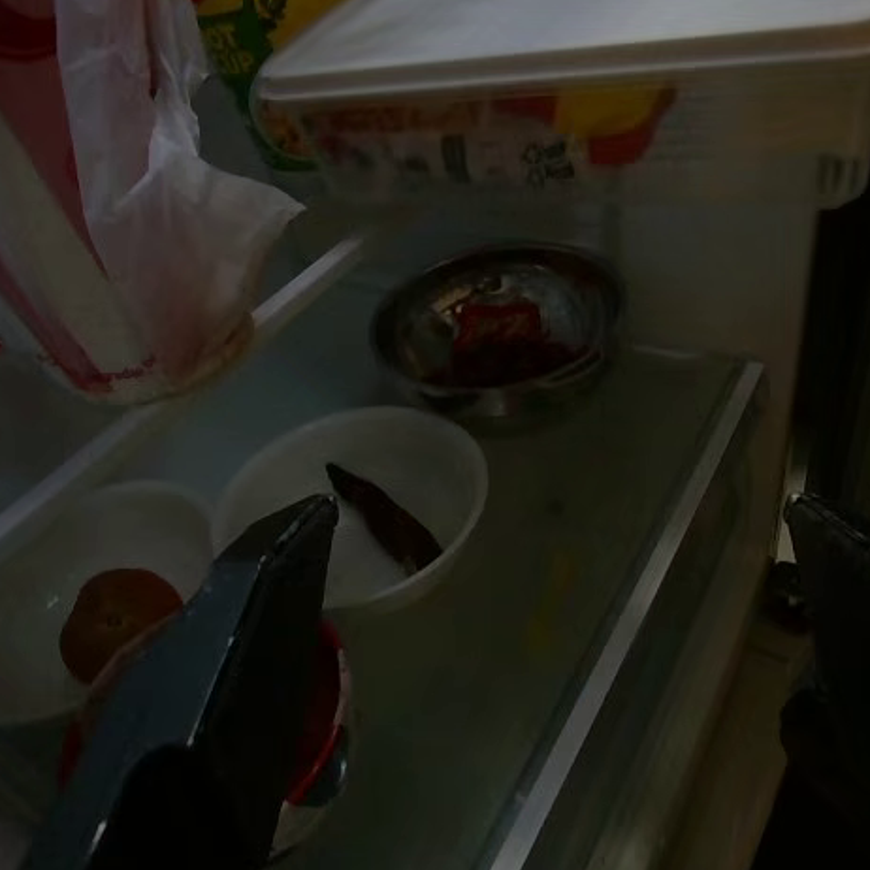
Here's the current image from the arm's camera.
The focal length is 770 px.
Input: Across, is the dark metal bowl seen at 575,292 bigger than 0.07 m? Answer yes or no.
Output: Yes
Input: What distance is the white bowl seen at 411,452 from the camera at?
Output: About 0.494 m
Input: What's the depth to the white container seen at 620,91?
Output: About 0.234 m
